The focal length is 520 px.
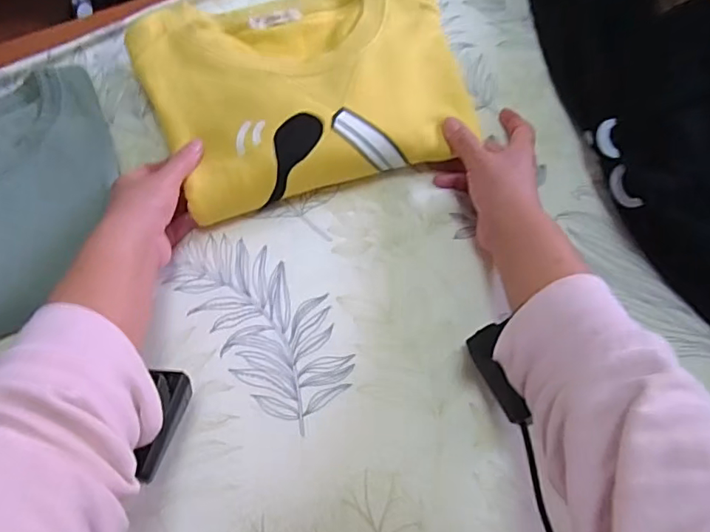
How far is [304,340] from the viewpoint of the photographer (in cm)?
41.0

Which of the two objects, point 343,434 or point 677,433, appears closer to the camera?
point 677,433

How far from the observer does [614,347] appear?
0.953ft

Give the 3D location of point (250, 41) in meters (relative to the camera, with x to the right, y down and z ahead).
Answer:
(-0.102, -0.218, 0.504)

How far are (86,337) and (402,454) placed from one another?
22.6cm

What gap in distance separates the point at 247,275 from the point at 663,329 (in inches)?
13.42

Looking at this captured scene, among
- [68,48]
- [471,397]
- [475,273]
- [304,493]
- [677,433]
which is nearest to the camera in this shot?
[677,433]

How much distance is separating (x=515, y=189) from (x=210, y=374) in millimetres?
269

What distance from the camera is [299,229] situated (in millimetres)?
458

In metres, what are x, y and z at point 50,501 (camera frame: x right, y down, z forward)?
(-0.126, 0.097, 0.208)

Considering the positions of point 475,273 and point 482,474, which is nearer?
point 482,474

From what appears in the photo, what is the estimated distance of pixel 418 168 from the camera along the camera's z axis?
503 millimetres

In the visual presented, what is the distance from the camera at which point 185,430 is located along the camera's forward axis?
1.214 ft

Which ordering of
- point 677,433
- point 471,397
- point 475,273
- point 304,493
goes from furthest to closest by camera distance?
point 475,273
point 471,397
point 304,493
point 677,433

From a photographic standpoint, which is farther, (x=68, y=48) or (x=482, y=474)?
(x=68, y=48)

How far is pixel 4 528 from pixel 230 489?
18.2 cm

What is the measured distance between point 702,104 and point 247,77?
1.236ft

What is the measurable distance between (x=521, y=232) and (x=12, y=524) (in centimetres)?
33.8

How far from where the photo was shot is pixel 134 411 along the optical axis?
283 mm

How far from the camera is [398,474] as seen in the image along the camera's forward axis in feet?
1.206

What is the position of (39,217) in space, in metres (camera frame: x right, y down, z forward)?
(-0.270, -0.042, 0.432)

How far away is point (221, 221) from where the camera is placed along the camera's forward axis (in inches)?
17.50

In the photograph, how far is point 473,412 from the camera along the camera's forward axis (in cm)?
39.1
